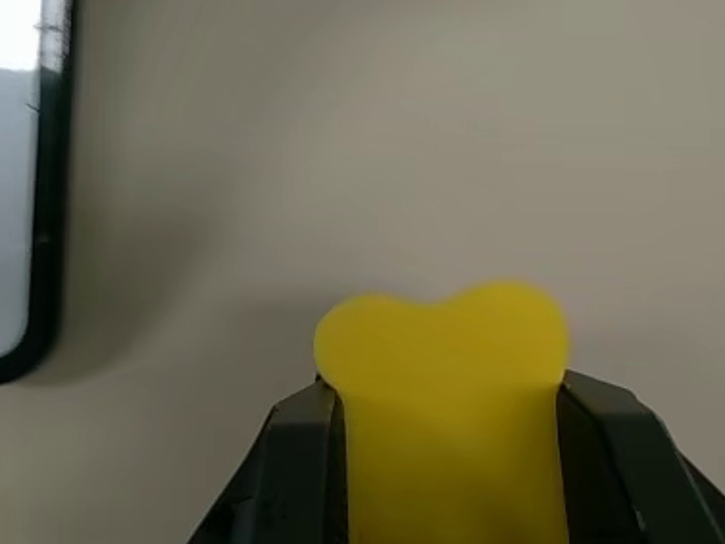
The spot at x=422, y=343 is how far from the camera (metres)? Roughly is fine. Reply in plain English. From where the picture was taken, the spot at x=422, y=343 is about 0.09 m away.
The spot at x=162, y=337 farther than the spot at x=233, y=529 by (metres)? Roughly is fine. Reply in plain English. How much farther the spot at x=162, y=337 is than the spot at x=233, y=529 from the camera: 0.07 m.
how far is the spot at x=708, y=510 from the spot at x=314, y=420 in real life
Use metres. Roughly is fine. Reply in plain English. Going straight from the spot at x=314, y=420 to the spot at x=708, y=510 covers 0.04 m.
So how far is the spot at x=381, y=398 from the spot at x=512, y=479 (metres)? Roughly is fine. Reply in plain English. The spot at x=381, y=398 and the spot at x=512, y=479 are 0.02 m apart.
